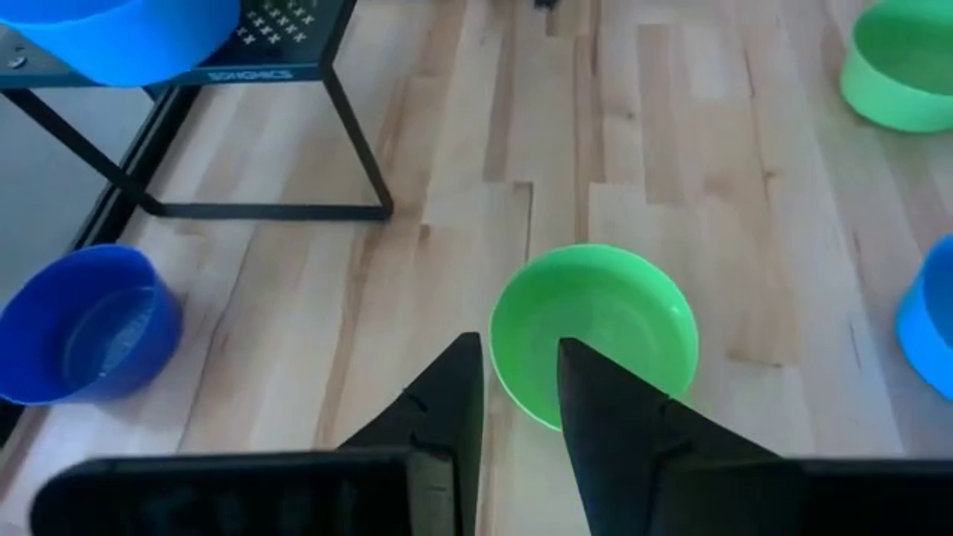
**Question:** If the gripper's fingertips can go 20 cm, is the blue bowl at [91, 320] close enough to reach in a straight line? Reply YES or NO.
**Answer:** NO

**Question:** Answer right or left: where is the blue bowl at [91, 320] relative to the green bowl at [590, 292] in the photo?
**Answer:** left

